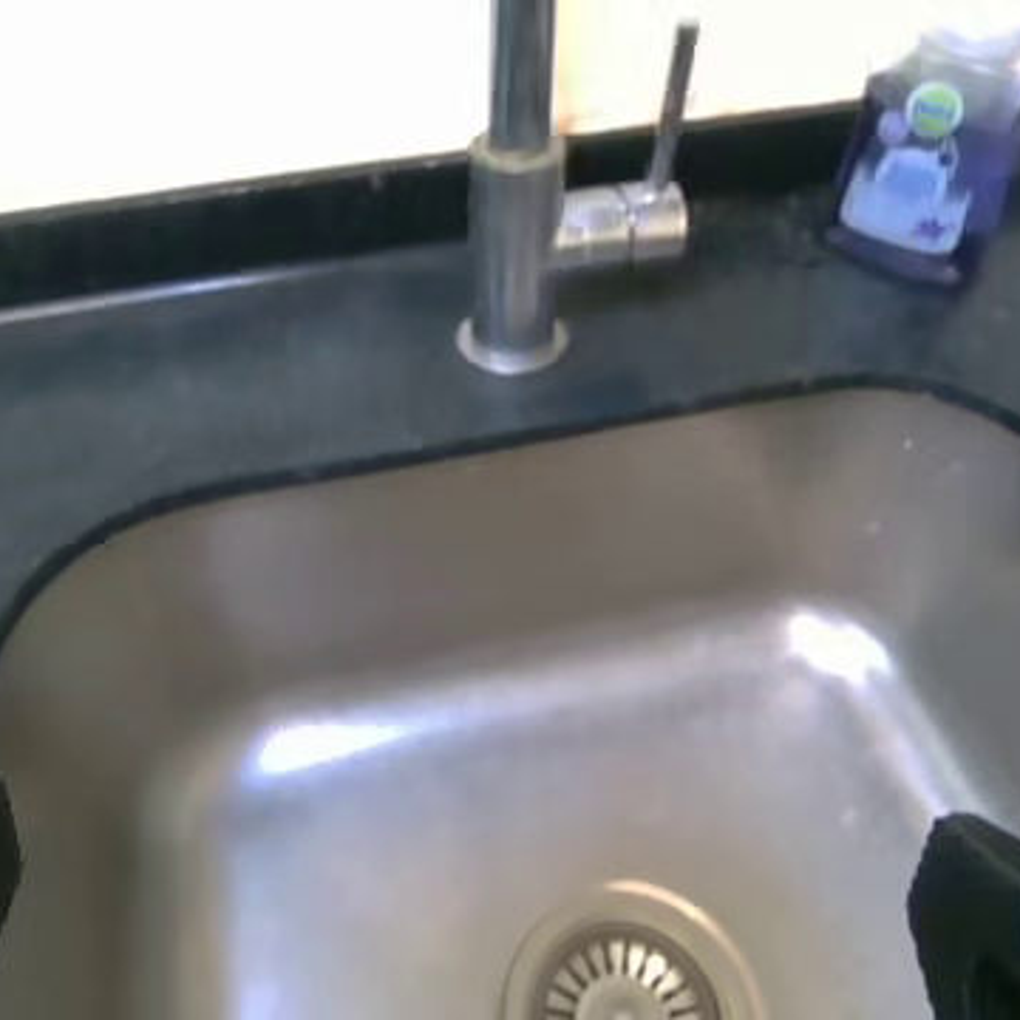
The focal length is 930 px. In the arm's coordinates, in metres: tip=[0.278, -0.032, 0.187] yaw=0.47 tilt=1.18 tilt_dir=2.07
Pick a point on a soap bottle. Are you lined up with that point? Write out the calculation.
Soap bottle: at (956, 109)
Where the gripper would land if lowered straight down: below the picture
Gap right in the picture ≈ 0.194 m
Gap up in the picture ≈ 0.350 m
Picture right, in the arm's axes = (cos(yaw), sin(yaw)) = (cos(0.47), sin(0.47)) = (0.892, 0.453)
Picture up, in the arm's axes = (-sin(yaw), cos(yaw)) = (-0.453, 0.892)
Move = gap right * picture right + gap up * picture up = 0.194 * (0.892, 0.453) + 0.350 * (-0.453, 0.892) = (0.014, 0.400) m
New position = tip + move = (0.278, -0.032) + (0.014, 0.400) = (0.292, 0.368) m
Length of the move = sqrt(0.014^2 + 0.400^2) = 0.400 m
Lined up (within 0.02 m)? 0.400 >= 0.02, so no
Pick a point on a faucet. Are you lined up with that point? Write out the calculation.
Faucet: at (545, 230)
Where the gripper would land if lowered straight down: below the picture
Gap right in the picture ≈ 0.019 m
Gap up in the picture ≈ 0.276 m
Picture right, in the arm's axes = (cos(yaw), sin(yaw)) = (cos(0.47), sin(0.47)) = (0.892, 0.453)
Picture up, in the arm's axes = (-sin(yaw), cos(yaw)) = (-0.453, 0.892)
Move = gap right * picture right + gap up * picture up = 0.019 * (0.892, 0.453) + 0.276 * (-0.453, 0.892) = (-0.108, 0.255) m
New position = tip + move = (0.278, -0.032) + (-0.108, 0.255) = (0.170, 0.223) m
Length of the move = sqrt((-0.108)^2 + 0.255^2) = 0.277 m
Lined up (within 0.02 m)? 0.277 >= 0.02, so no
